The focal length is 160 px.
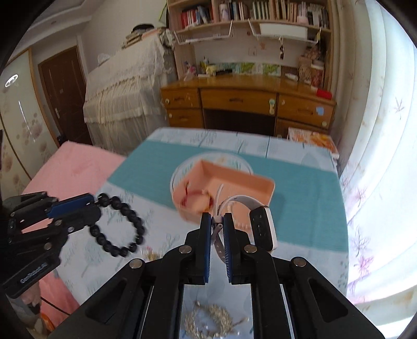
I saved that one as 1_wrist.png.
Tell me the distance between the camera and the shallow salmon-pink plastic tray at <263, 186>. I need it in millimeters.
325 millimeters
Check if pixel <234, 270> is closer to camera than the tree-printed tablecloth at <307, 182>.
yes
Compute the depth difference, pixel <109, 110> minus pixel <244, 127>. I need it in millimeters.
221 millimeters
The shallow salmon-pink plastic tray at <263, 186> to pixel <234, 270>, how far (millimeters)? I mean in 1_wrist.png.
276 millimeters
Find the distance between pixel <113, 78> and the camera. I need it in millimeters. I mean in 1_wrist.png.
1145 millimeters
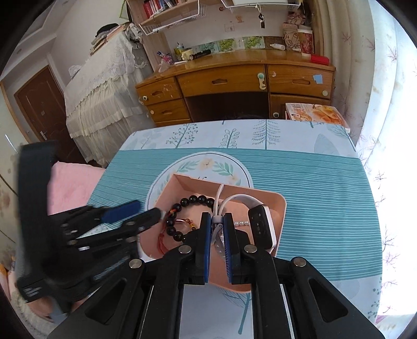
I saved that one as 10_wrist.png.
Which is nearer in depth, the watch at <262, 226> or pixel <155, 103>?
the watch at <262, 226>
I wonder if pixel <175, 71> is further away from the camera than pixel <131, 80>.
no
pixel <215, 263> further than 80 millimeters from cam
yes
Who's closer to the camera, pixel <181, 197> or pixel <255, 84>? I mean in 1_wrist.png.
pixel <181, 197>
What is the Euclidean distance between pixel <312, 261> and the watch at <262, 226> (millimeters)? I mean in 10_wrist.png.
118 millimeters
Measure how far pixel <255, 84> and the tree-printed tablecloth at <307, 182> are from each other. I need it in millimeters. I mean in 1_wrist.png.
732 millimeters
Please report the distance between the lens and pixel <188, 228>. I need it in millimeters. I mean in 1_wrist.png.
296 millimeters
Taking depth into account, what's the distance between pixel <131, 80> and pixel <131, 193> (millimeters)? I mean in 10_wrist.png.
1062 millimeters
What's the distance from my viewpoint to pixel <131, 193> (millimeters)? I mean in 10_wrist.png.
319 millimeters
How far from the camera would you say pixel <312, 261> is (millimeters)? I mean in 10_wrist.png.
163 millimeters
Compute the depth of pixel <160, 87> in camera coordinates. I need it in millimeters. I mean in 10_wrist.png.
827 millimeters
